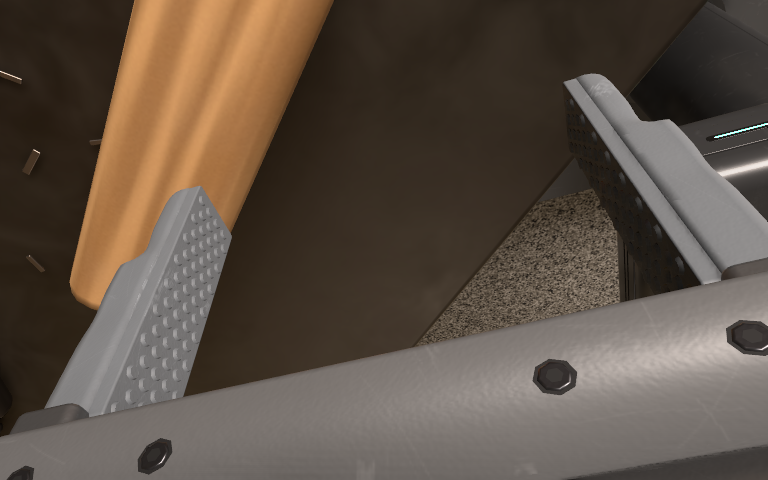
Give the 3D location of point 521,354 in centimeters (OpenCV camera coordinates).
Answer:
(1.6, 1.4, 6.5)

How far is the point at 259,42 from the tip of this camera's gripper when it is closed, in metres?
0.109

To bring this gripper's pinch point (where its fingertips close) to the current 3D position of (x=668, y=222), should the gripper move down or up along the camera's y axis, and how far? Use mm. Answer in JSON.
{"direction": "down", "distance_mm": 18}

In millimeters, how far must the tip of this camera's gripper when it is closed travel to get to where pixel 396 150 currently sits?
197

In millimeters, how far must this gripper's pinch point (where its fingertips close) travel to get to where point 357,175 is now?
206

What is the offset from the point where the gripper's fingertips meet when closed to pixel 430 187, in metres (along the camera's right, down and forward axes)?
(0.031, -0.014, 0.211)

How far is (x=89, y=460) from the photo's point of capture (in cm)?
7.2

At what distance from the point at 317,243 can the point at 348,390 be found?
32.6cm

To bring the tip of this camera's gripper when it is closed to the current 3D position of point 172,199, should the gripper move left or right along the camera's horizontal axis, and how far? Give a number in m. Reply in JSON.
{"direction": "left", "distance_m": 0.058}

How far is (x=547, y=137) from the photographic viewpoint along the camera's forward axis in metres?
0.344

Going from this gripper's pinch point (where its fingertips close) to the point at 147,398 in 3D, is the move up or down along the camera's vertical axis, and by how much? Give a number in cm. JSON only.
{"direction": "down", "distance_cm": 5.3}

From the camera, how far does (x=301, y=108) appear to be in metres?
0.327

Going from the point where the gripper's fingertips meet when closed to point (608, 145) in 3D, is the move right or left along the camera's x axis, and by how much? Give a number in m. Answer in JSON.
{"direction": "right", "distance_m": 0.047}

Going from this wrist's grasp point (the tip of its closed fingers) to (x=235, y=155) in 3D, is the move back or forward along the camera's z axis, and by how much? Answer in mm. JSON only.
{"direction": "forward", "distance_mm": 108}

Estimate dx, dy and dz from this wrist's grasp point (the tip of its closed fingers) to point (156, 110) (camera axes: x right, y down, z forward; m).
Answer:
(-0.101, -0.037, 0.092)

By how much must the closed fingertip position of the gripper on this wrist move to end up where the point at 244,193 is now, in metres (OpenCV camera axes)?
(-0.072, -0.003, 0.131)

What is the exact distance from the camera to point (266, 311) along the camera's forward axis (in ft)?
1.421

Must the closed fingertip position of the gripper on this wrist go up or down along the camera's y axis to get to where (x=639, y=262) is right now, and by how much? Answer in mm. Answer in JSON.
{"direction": "down", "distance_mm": 25}

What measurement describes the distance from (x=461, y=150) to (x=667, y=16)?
5.24 inches
